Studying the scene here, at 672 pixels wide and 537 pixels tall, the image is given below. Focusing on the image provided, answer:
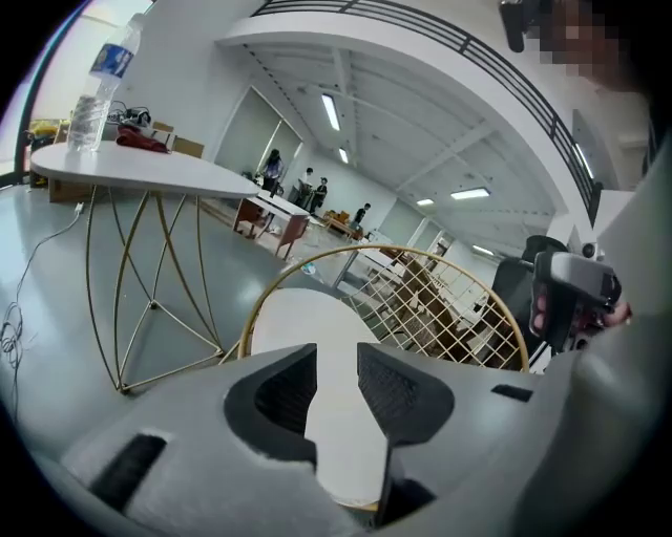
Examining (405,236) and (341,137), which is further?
(405,236)

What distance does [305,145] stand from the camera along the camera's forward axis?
16.386 feet

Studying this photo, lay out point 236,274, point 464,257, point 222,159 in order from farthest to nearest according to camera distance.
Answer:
1. point 464,257
2. point 222,159
3. point 236,274

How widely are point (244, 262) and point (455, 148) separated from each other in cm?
316.4

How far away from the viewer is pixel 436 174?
3083 mm

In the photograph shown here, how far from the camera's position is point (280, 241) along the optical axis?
1.43m

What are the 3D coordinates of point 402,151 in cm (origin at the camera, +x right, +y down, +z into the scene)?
(153.6, -268.2, 303.3)

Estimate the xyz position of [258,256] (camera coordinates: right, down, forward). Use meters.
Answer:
(-0.690, -0.094, 1.327)

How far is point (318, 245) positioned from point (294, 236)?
1.71 m

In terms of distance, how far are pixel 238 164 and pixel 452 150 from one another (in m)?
4.50

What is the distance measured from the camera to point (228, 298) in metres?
0.81

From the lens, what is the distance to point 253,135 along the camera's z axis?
2948 mm

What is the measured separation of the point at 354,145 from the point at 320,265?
3.85 metres

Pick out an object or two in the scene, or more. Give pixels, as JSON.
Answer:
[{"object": "cushion", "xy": [306, 320]}]

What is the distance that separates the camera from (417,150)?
104.17 inches

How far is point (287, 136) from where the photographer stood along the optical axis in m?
4.11

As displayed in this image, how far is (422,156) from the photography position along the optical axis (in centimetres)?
275.5

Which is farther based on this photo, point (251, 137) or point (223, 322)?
point (251, 137)
